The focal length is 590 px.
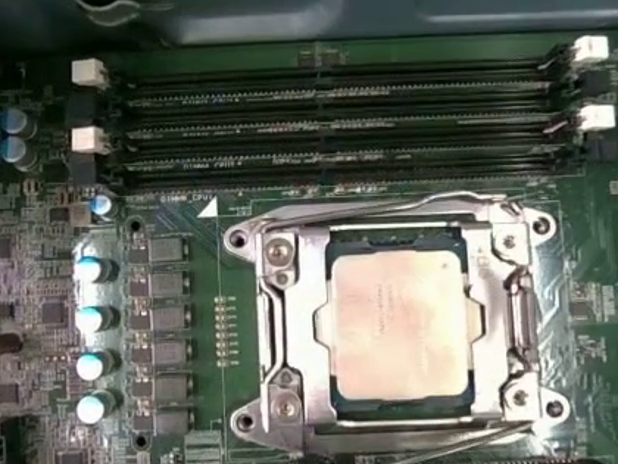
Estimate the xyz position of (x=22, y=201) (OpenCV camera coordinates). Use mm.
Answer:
(-90, -10, 181)

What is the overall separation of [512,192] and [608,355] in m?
0.058

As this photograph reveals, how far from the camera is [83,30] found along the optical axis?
177mm

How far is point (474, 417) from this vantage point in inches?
6.74

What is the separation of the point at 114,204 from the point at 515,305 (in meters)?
0.124

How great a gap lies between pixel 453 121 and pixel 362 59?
3.5 cm

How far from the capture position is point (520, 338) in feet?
0.572

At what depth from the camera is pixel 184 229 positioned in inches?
7.11

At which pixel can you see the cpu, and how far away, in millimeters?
(399, 326), 171 millimeters

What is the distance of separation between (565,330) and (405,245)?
57mm

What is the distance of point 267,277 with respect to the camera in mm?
177

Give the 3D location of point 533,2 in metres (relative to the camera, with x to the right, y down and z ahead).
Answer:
(0.066, -0.068, 0.177)

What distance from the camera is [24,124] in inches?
6.90

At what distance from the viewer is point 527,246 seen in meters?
0.179

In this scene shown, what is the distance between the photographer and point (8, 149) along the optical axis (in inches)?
6.85
